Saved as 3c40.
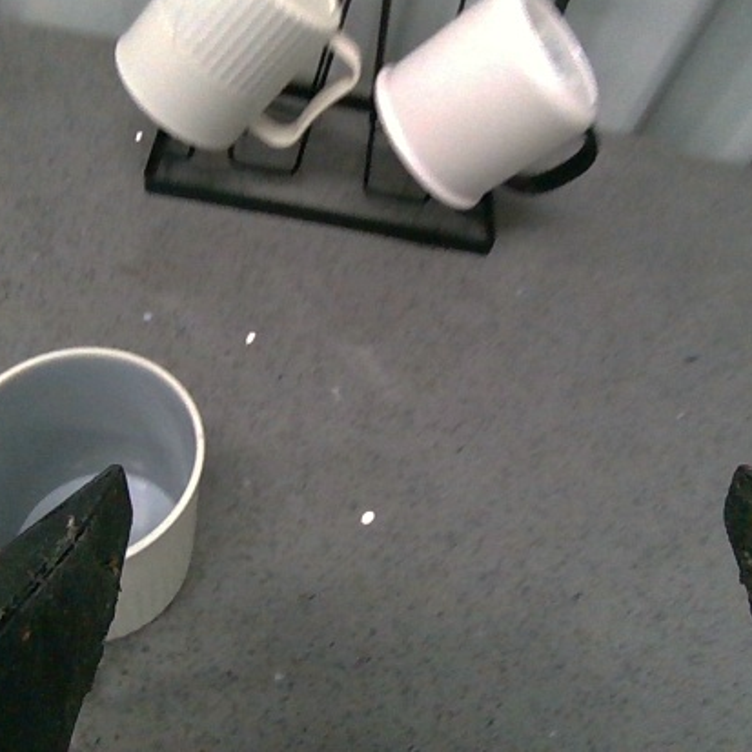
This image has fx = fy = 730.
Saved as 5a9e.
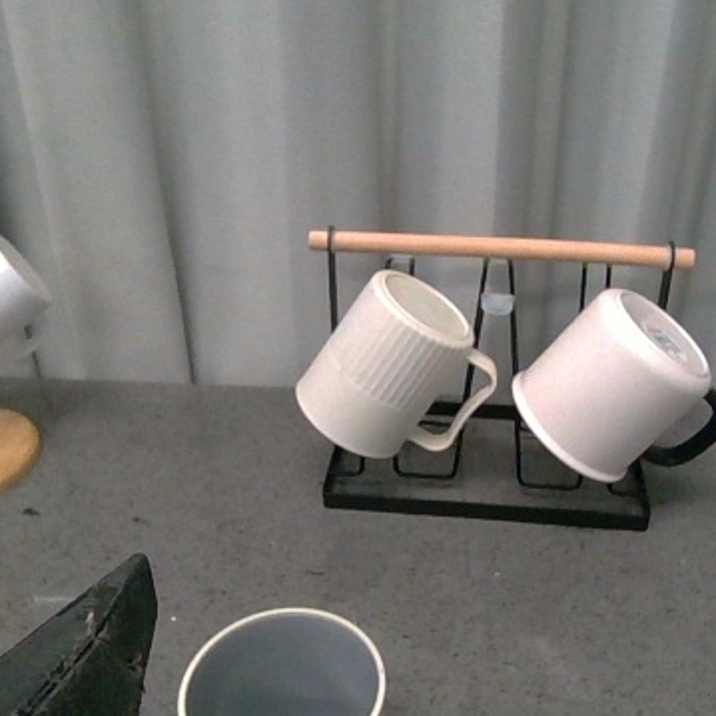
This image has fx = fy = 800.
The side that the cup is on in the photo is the right.
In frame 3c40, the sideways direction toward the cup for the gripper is left.
